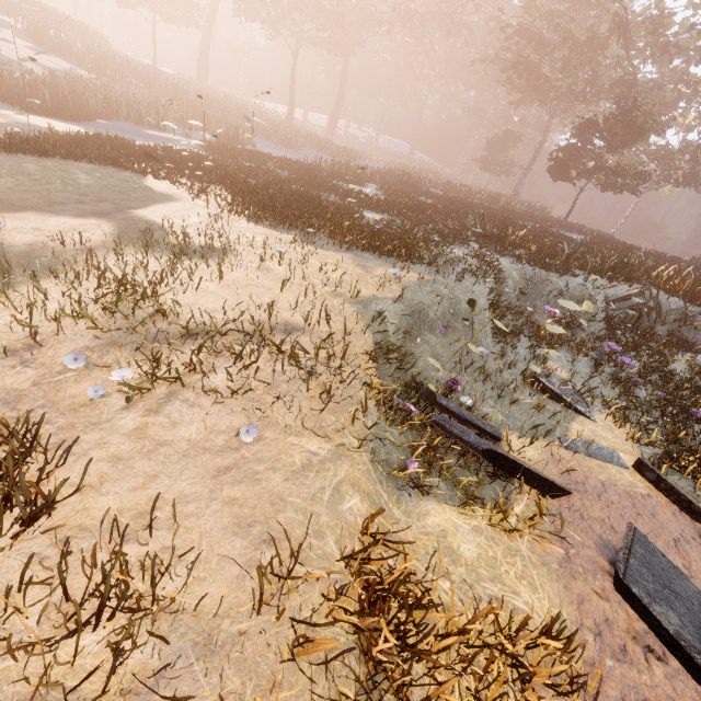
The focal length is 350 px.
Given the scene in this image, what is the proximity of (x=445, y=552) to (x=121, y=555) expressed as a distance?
9.69 feet

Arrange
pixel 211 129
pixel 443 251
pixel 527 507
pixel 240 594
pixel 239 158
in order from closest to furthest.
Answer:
pixel 240 594 < pixel 527 507 < pixel 443 251 < pixel 239 158 < pixel 211 129

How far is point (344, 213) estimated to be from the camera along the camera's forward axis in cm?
1141

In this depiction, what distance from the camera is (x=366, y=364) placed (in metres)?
5.09

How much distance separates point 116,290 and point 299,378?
3225 mm

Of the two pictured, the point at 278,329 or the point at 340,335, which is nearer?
the point at 278,329

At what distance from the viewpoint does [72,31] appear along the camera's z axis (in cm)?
3419

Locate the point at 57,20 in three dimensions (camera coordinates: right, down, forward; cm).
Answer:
(-2431, -2740, 2908)

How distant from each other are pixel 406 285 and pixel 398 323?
4.52 ft

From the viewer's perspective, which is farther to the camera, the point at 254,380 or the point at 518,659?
the point at 254,380

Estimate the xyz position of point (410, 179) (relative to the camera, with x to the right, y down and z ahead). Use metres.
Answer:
(5.27, -15.14, 30.95)

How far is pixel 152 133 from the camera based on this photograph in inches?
741

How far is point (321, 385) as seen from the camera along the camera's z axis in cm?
450

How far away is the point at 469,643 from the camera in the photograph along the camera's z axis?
2.83 metres

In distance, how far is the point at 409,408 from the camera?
4.69 m

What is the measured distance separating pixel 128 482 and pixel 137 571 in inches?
38.5

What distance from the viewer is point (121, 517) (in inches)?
118

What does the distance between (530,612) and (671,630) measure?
1.42 metres

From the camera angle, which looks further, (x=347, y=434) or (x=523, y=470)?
(x=523, y=470)

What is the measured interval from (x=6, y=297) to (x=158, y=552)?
3.94m

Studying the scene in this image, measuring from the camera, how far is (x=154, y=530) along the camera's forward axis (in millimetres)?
2949

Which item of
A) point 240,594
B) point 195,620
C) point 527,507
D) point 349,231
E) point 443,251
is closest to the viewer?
point 195,620

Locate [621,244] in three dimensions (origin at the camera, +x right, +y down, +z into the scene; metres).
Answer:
(20.15, -7.85, 26.05)
